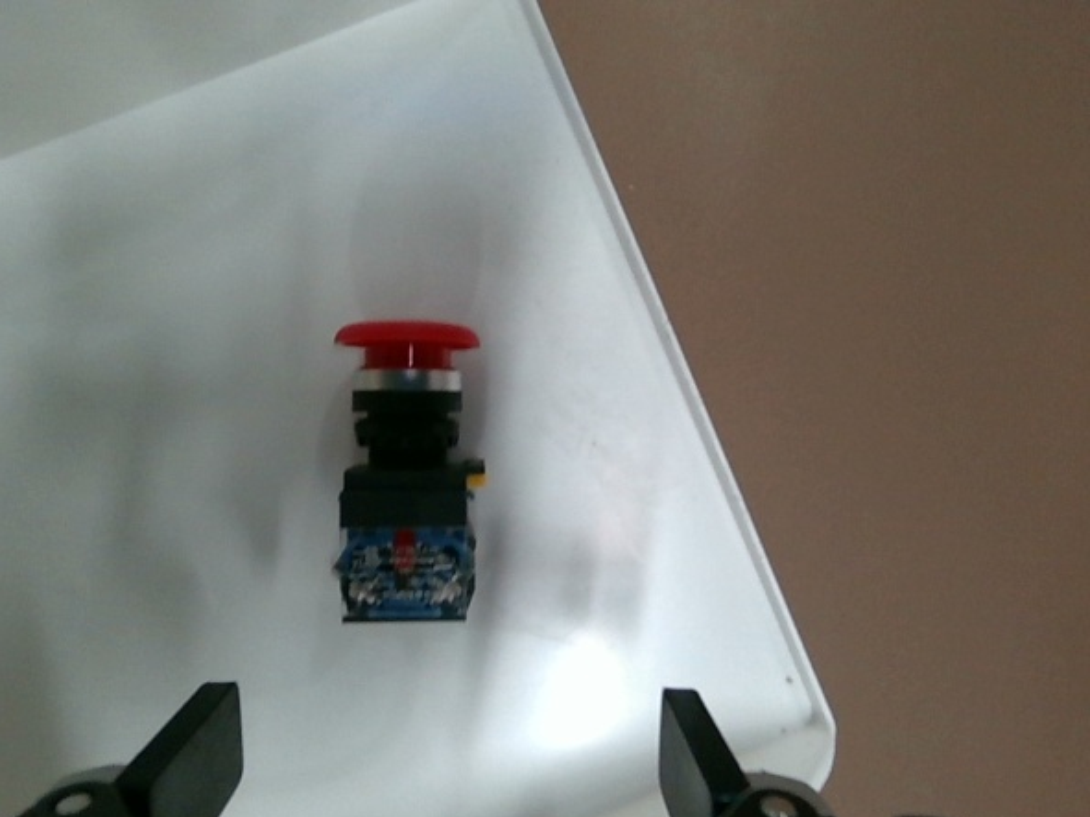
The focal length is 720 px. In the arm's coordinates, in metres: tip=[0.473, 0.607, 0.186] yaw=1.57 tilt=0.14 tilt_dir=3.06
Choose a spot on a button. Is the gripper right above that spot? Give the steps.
Button: pixel (402, 476)
Going straight down, the gripper lands at: (465, 649)
Gap right in the picture ≈ -0.015 m
Gap up in the picture ≈ 0.052 m
Picture right, in the arm's axes = (cos(yaw), sin(yaw)) = (cos(1.57), sin(1.57)) = (0.001, 1.000)
Picture up, in the arm's axes = (-sin(yaw), cos(yaw)) = (-1.000, 0.001)
Move = gap right × picture right + gap up × picture up = -0.015 × (0.001, 1.000) + 0.052 × (-1.000, 0.001) = (-0.052, -0.015) m
New position = tip + move = (0.473, 0.607) + (-0.052, -0.015) = (0.421, 0.592) m
Distance to move = √((-0.052)² + (-0.015)²) = 0.054 m
Lined up (within 0.02 m)? 0.054 ≥ 0.02, so no
